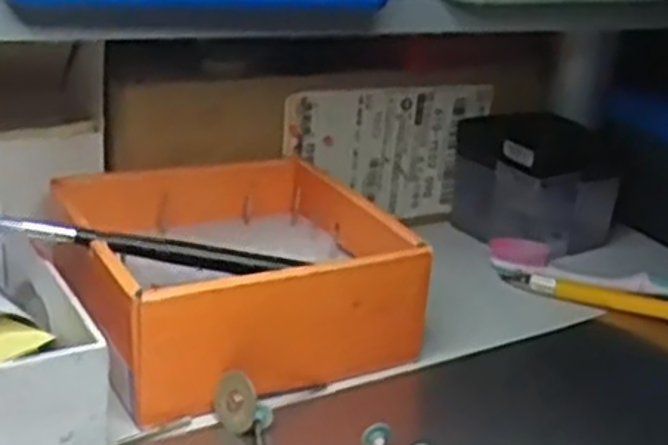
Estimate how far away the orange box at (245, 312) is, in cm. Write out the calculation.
Edges: (50, 260), (433, 260)
Actual size ≈ 15.7 cm
Size in pixels = 433 − 50 = 383 px
Focal length ≈ 940 px
Depth = focal length × actual size ÷ size in pixels = 940 × 15.7 ÷ 383 = 38.5 cm
